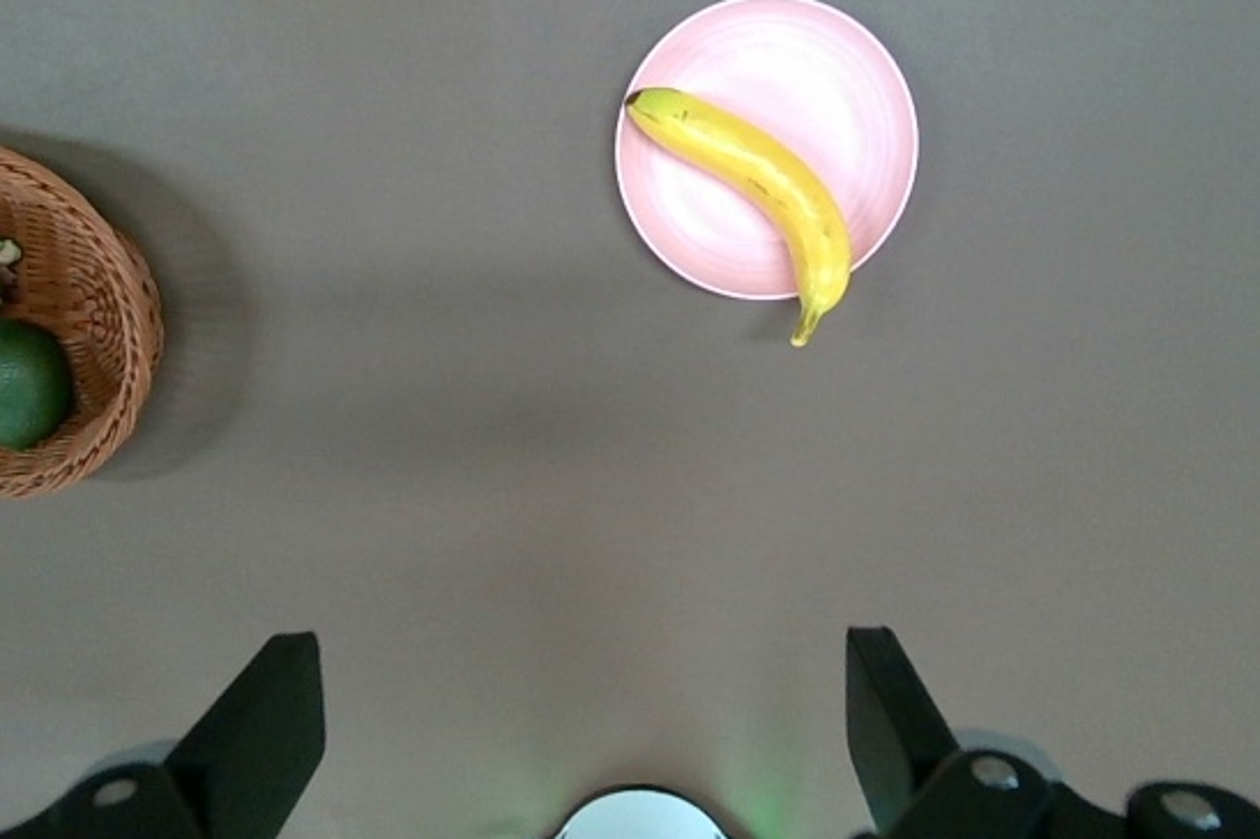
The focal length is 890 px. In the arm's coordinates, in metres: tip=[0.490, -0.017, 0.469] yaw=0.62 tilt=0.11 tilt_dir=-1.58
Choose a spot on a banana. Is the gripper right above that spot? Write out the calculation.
Banana: at (692, 127)
Where the gripper would land: (663, 271)
Error right in the image ≈ 0.020 m
Error up in the image ≈ 0.099 m
Image right, in the arm's axes = (cos(yaw), sin(yaw)) = (cos(0.62), sin(0.62)) = (0.814, 0.581)
Image up, in the arm's axes = (-sin(yaw), cos(yaw)) = (-0.581, 0.814)
Move = error right × image right + error up × image up = 0.020 × (0.814, 0.581) + 0.099 × (-0.581, 0.814) = (-0.041, 0.092) m
Target = tip + move = (0.490, -0.017) + (-0.041, 0.092) = (0.449, 0.075) m
Length of the move = √((-0.041)² + 0.092²) = 0.101 m
Lined up (within 0.02 m)? 0.101 ≥ 0.02, so no
